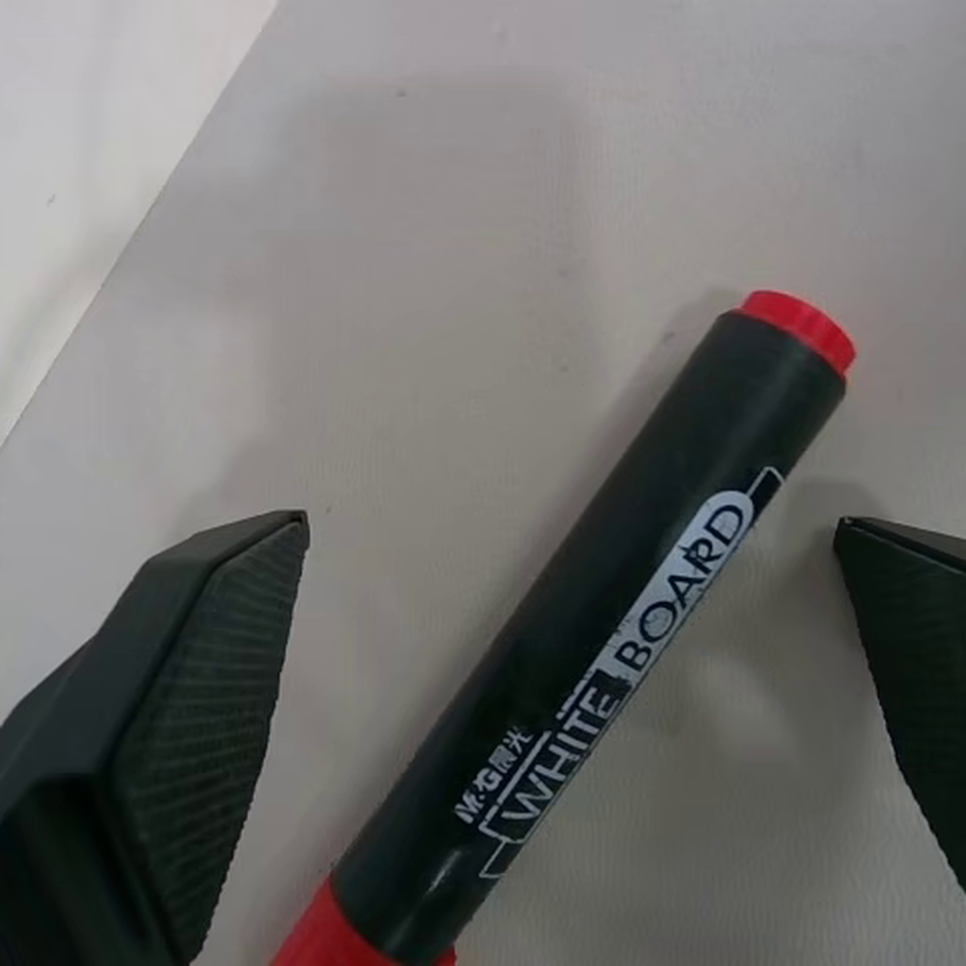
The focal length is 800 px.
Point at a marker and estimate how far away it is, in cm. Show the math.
Position in the image: (757, 391)
Edge pixels: (514, 615), (631, 696)
Size in the image = sqrt((631 - 514)^2 + (696 - 615)^2) = 142 px
Actual size ≈ 1.7 cm
Depth = focal length * actual size / size in the image = 800 * 1.7 / 142 = 9.6 cm
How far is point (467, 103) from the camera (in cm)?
13.1
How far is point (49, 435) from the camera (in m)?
0.161
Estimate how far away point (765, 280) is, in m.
0.110
